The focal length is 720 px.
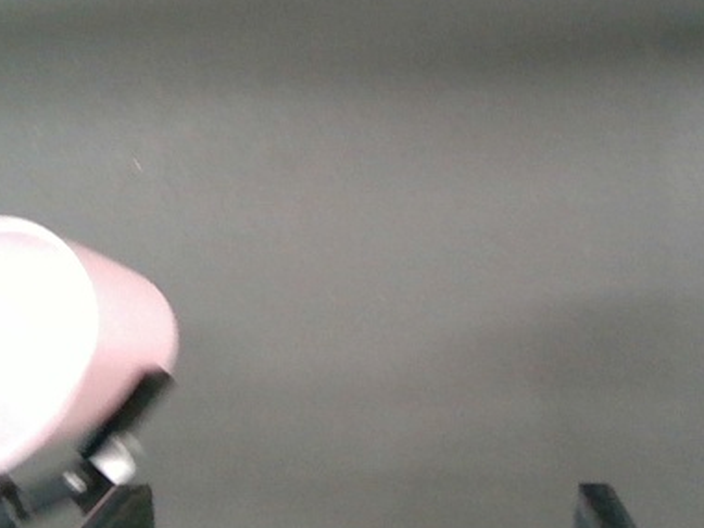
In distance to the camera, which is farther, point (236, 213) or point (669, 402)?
point (236, 213)

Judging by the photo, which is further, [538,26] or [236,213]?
[236,213]

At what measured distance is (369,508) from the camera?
2.043 ft

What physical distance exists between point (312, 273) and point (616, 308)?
9.89 inches

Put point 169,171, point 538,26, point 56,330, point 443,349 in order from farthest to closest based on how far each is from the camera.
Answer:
1. point 169,171
2. point 443,349
3. point 538,26
4. point 56,330

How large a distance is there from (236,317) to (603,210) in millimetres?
322

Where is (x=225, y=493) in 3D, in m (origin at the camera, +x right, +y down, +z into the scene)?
(-0.113, 0.206, 0.653)

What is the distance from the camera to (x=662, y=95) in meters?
0.535

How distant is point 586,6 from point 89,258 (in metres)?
0.439

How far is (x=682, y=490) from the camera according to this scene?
0.559 meters

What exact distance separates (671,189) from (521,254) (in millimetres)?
126

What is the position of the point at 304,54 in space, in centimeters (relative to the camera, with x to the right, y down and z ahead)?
(-3.9, -17.4, 59.9)

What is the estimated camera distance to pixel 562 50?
0.550 meters

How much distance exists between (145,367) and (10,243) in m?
0.067

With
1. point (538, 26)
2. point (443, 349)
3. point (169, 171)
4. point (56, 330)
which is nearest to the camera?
point (56, 330)

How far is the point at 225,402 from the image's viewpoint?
25.39 inches

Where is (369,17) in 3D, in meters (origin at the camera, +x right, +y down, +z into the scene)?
(0.015, -0.201, 0.583)

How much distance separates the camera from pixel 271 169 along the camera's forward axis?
24.19 inches

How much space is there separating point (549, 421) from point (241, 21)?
0.421 m

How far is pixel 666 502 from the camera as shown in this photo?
0.563 meters

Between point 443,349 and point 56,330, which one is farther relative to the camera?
point 443,349

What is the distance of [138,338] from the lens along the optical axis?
0.907 ft

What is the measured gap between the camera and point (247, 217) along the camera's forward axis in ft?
2.045
